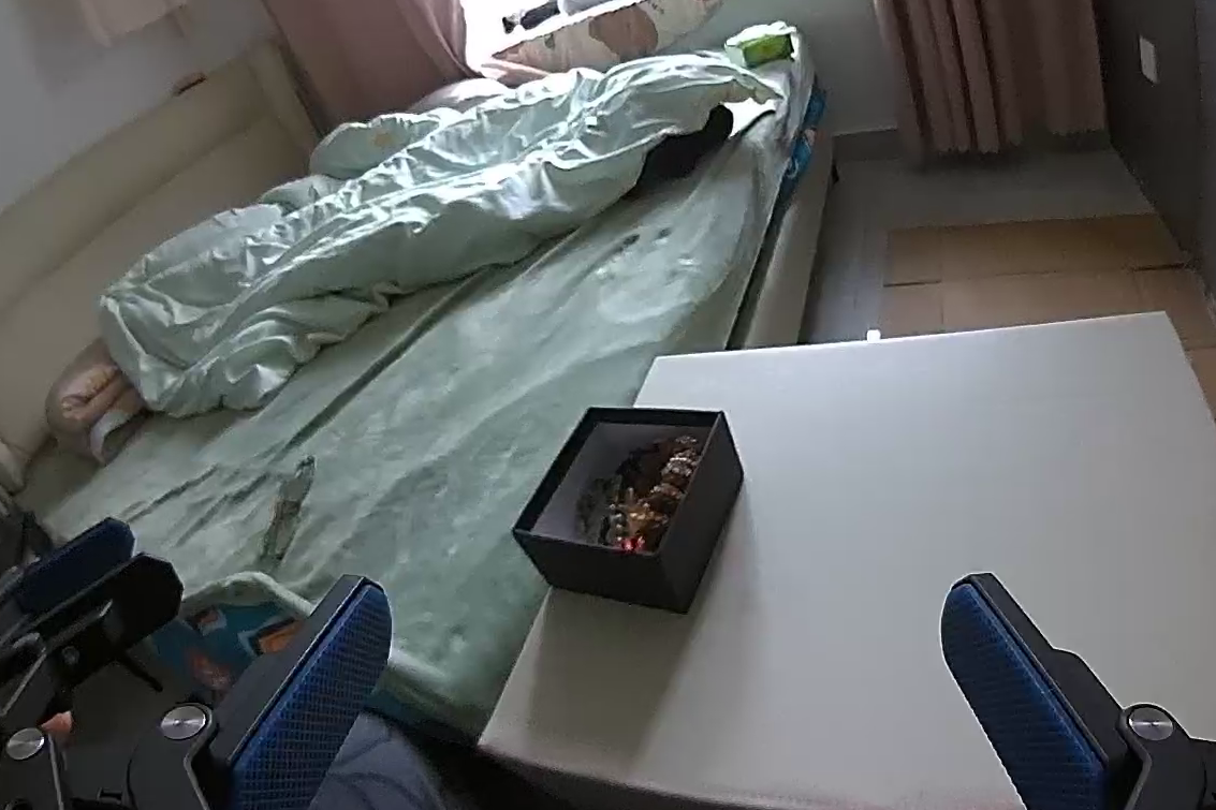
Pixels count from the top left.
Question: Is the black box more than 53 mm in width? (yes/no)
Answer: Yes.

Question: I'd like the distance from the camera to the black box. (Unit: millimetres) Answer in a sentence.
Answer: It's roughly 347 mm from the lens.

